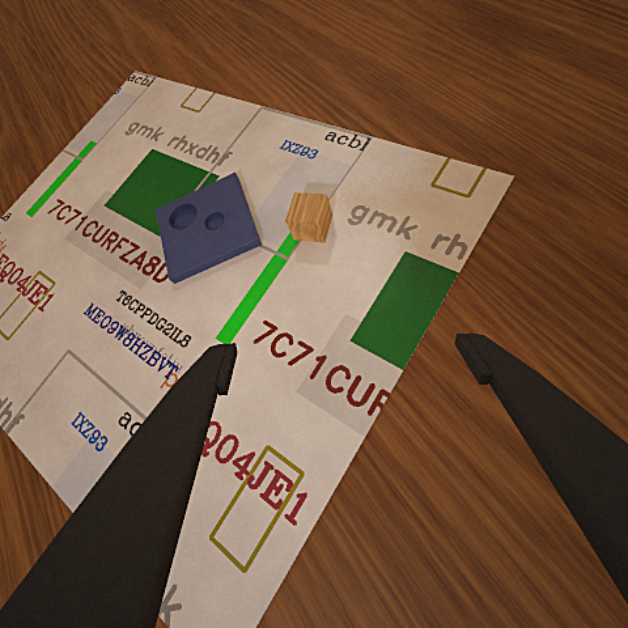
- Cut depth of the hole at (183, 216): 0.7 cm
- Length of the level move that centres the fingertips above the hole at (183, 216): 22.6 cm
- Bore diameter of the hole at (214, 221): 1.9 cm
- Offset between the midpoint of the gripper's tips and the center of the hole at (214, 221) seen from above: 19.7 cm
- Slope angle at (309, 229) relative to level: 89 degrees
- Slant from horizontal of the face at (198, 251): 0 degrees
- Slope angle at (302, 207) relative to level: 0 degrees
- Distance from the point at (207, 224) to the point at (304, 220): 9.9 cm
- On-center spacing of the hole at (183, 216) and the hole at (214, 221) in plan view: 3.3 cm
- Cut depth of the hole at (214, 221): 0.5 cm
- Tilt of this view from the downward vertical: 25 degrees
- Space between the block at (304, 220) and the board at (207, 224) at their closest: 2.7 cm
